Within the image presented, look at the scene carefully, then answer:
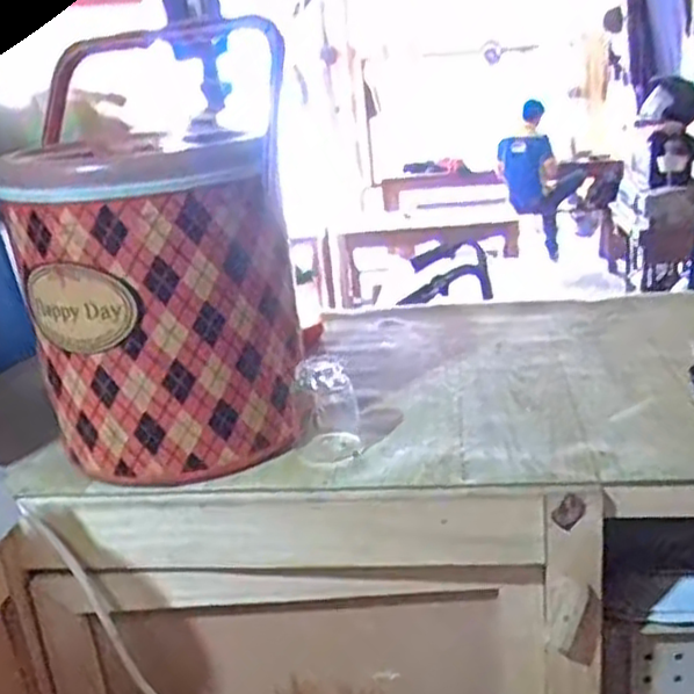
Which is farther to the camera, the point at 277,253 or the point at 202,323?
the point at 277,253

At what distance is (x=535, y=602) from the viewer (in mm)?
811

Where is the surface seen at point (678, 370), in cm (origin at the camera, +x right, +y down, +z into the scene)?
(40.1, 2.9, 98.1)

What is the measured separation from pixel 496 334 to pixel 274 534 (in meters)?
0.50

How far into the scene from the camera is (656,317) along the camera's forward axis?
108.3cm

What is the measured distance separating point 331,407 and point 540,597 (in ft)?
0.93

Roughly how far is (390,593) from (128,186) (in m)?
0.47

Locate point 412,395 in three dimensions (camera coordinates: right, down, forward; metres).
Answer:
(0.080, 0.059, 0.991)

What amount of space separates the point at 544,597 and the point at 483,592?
61 mm

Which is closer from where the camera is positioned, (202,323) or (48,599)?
(202,323)

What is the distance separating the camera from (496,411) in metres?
0.92

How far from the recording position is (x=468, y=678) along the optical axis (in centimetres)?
86.1

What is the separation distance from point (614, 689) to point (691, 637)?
101 millimetres

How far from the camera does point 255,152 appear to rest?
2.550 ft

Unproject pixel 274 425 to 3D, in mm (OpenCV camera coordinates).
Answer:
(-75, 81, 843)

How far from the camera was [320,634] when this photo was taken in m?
0.86

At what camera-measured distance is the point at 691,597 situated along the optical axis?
0.85 m

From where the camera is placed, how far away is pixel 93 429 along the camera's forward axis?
31.86 inches

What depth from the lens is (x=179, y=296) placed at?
755 mm

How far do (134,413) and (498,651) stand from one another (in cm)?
44.5
